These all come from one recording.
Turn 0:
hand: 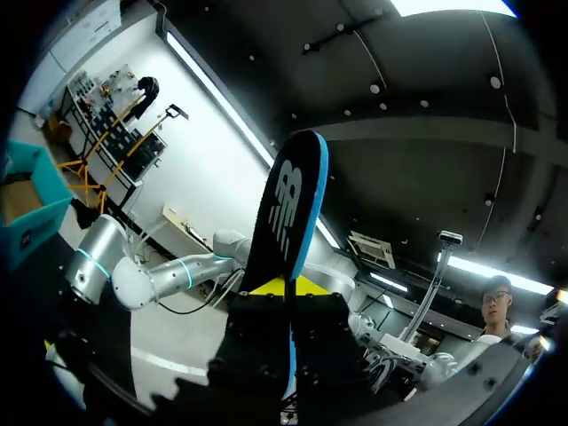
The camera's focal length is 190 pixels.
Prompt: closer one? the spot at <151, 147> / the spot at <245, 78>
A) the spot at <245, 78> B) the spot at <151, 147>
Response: B)

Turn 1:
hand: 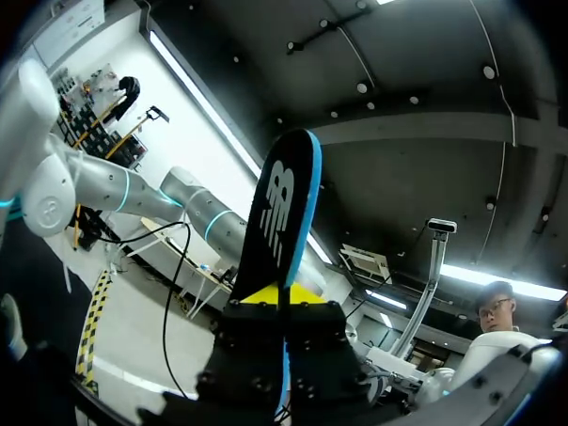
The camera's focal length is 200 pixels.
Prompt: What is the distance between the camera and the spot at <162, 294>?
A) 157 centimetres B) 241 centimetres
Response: B)

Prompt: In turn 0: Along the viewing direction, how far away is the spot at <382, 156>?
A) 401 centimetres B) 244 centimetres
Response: B)

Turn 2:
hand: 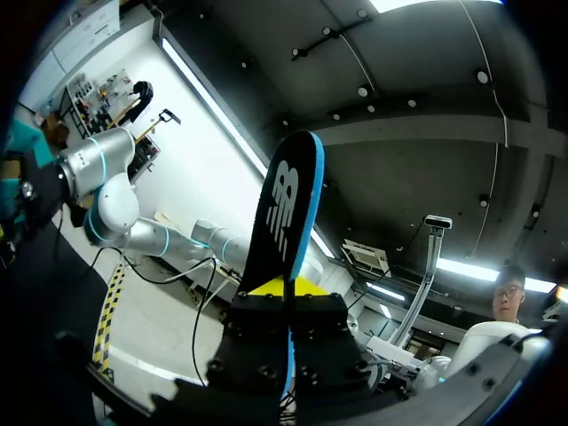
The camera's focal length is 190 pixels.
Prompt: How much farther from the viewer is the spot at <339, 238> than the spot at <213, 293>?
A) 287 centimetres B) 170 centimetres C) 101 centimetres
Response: B)

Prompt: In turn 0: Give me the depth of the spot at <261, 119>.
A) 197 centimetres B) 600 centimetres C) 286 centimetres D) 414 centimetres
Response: C)

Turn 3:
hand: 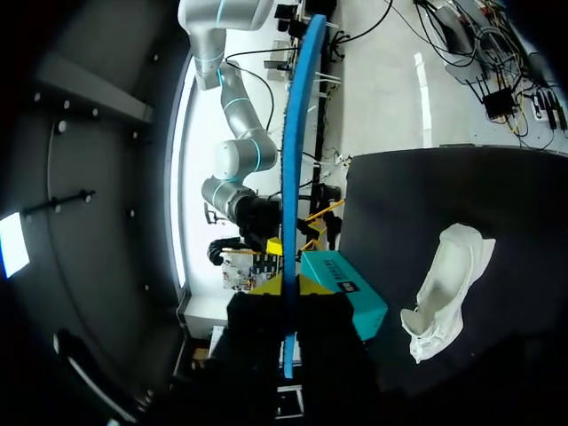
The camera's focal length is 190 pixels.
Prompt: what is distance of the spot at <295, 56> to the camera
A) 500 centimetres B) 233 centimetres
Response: B)

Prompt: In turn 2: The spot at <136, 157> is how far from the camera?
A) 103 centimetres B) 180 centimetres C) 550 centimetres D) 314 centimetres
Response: B)

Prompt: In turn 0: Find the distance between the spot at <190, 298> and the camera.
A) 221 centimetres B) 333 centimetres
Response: A)

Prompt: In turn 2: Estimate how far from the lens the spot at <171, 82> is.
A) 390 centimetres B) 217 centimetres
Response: B)

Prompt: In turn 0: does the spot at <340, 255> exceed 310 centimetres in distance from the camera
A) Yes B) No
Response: A)

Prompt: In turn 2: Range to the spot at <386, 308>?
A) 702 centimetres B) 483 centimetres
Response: B)

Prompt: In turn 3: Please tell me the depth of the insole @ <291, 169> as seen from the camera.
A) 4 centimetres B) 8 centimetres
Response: B)

